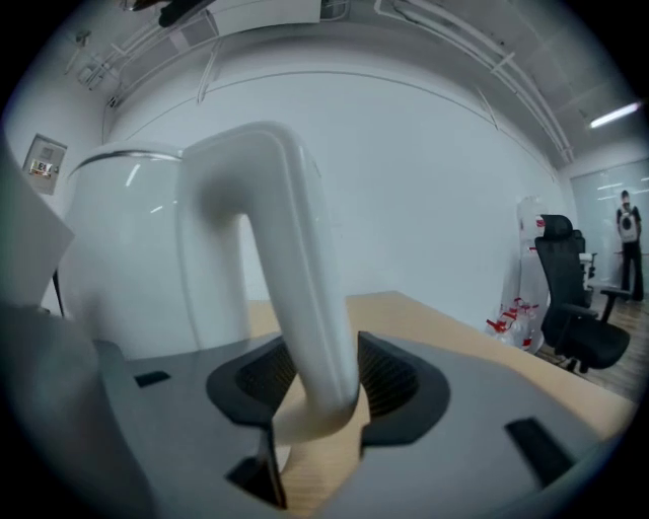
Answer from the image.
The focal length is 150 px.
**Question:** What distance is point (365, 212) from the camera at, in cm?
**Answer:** 60.2cm

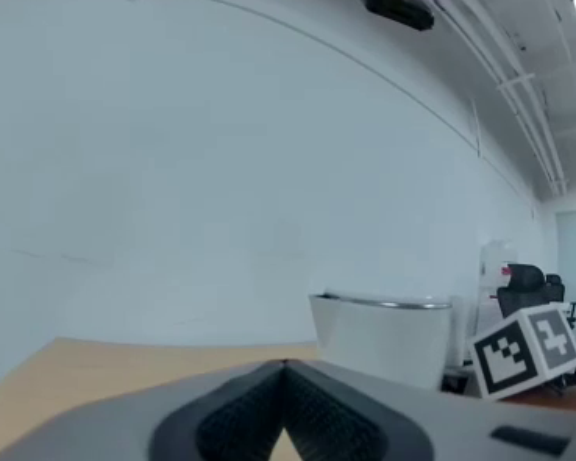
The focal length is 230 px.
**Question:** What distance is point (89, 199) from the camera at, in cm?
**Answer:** 51.3cm

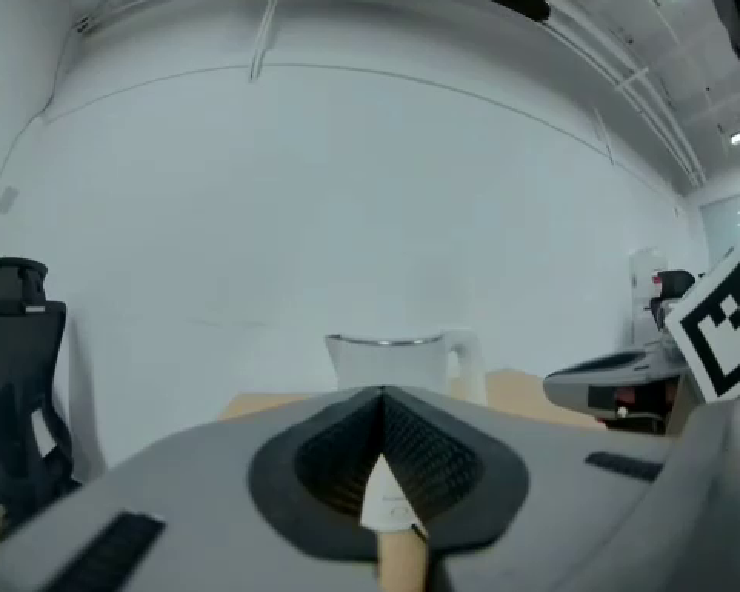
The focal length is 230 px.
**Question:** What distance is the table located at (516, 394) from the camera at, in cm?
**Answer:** 56.9cm

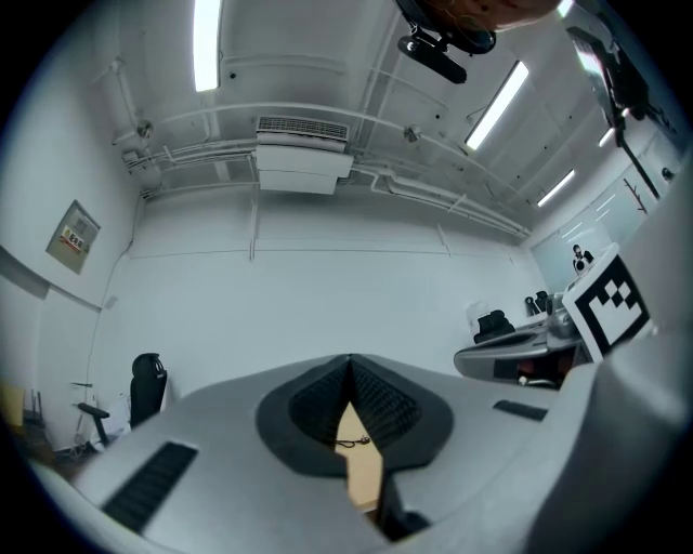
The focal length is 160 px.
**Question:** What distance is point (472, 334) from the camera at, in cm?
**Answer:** 155.5cm

